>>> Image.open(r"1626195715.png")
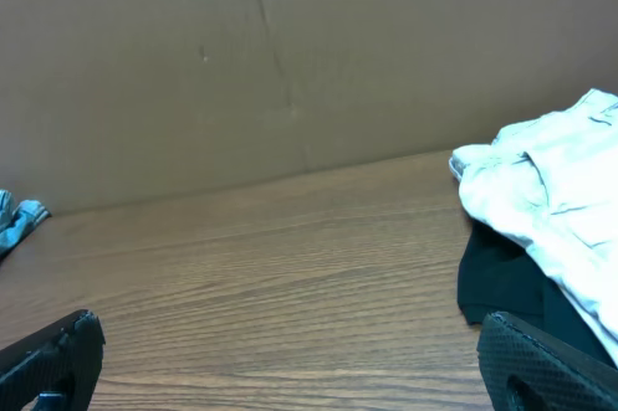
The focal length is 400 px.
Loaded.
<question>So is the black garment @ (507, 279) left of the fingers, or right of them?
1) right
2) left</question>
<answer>1)</answer>
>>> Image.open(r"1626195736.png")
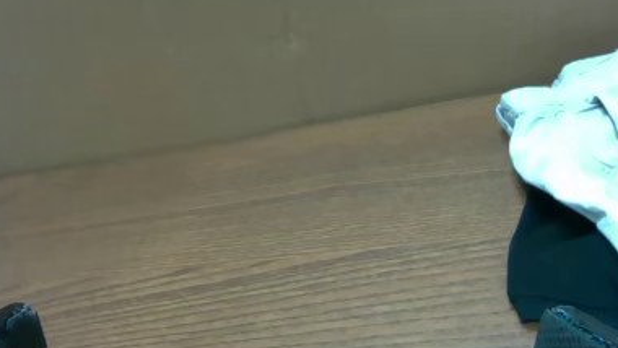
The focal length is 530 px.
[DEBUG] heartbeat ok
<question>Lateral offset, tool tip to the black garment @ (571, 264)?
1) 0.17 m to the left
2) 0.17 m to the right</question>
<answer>2)</answer>
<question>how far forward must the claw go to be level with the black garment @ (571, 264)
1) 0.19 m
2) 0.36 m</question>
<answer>1)</answer>
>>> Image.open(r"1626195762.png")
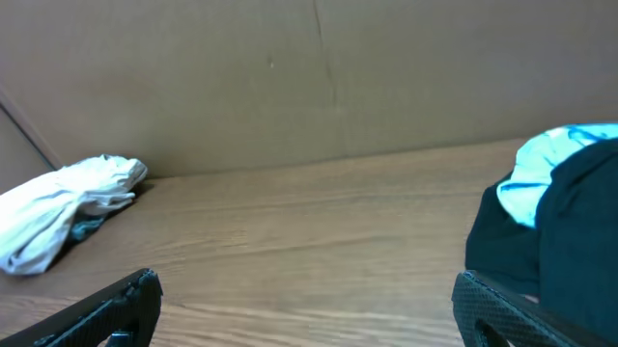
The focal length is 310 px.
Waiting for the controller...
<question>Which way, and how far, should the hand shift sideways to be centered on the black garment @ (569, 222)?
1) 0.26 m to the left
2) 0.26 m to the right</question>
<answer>2)</answer>
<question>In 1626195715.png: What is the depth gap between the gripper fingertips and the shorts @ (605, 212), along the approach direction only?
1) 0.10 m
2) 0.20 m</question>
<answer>2)</answer>
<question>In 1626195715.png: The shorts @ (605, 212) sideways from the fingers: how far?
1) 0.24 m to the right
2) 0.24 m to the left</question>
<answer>1)</answer>
